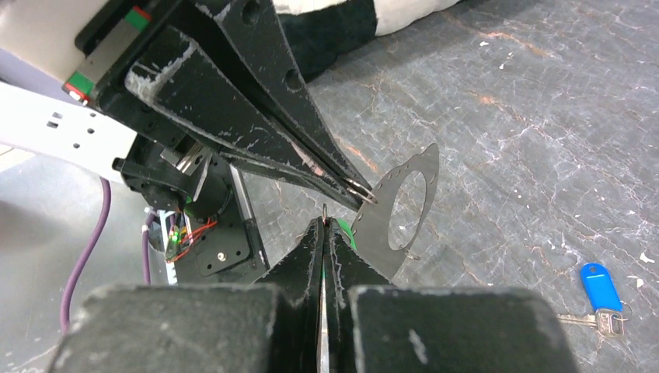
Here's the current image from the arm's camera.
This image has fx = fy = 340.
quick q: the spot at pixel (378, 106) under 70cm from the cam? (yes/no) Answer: yes
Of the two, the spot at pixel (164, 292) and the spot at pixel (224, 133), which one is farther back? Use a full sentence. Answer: Measured from the camera, the farther of the spot at pixel (164, 292) and the spot at pixel (224, 133) is the spot at pixel (224, 133).
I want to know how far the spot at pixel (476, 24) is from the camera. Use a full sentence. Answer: Relative to the camera, the spot at pixel (476, 24) sits at a depth of 47.7cm.
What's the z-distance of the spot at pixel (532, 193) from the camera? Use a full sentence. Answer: The distance between the camera and the spot at pixel (532, 193) comes out to 36.3cm.
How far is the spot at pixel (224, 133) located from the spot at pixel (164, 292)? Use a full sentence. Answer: distance from the spot at pixel (224, 133) to the spot at pixel (164, 292) is roughly 9.2cm
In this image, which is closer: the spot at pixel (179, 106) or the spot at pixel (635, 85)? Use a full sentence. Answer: Of the spot at pixel (179, 106) and the spot at pixel (635, 85), the lower depth value goes to the spot at pixel (179, 106).
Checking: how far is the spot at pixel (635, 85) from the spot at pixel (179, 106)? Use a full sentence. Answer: The estimated distance from the spot at pixel (179, 106) to the spot at pixel (635, 85) is 50.0cm.
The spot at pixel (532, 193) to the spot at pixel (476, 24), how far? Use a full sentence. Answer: The spot at pixel (532, 193) and the spot at pixel (476, 24) are 26.6cm apart.
